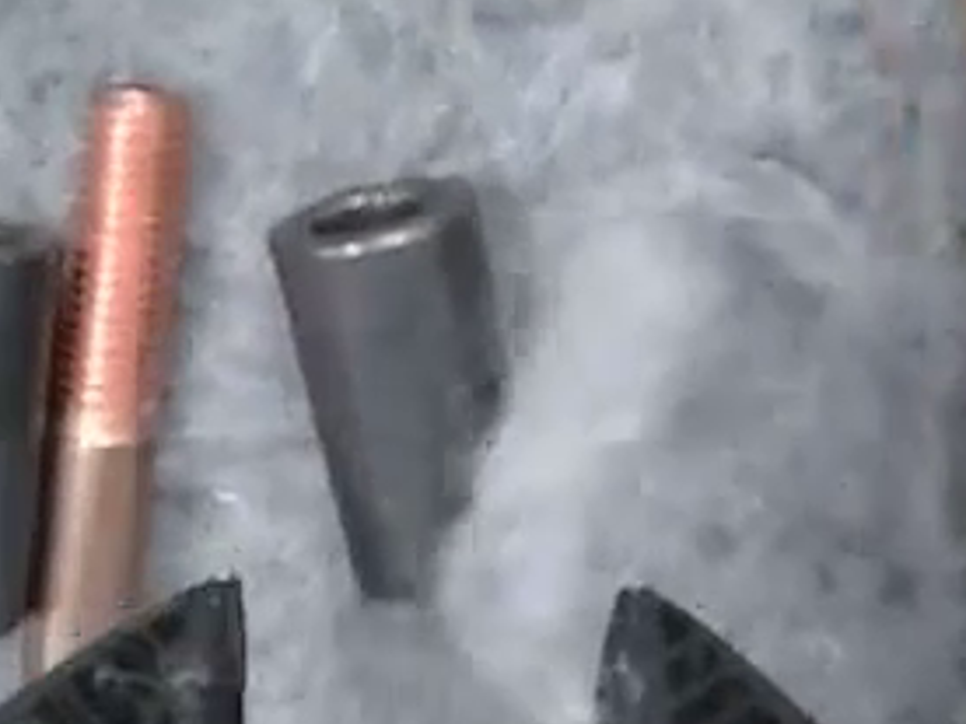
What gripper opening do I need for the sleeve in centimetres? -> 1.8 centimeters
how long is the sleeve actually, not in the image
I need it in centimetres. -> 3.4 centimeters
Find the real distance, not the image one, between the bolt at pixel (106,330) and the sleeve at pixel (393,379). I need it in centimetres. -> 2.6 centimeters
